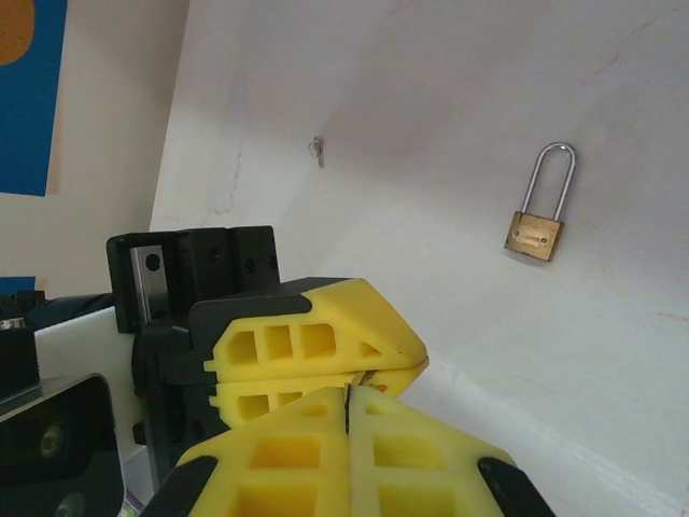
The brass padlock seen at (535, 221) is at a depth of 26.5 cm.
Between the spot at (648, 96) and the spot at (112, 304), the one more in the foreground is the spot at (112, 304).
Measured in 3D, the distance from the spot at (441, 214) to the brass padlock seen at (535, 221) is 7.3 cm.
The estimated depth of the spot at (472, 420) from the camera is 30.3 cm.
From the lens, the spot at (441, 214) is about 32.1 cm away.
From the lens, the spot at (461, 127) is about 31.1 cm away.
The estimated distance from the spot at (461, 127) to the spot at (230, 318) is 24.7 cm.
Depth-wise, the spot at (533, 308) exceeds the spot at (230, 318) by 14.6 cm.
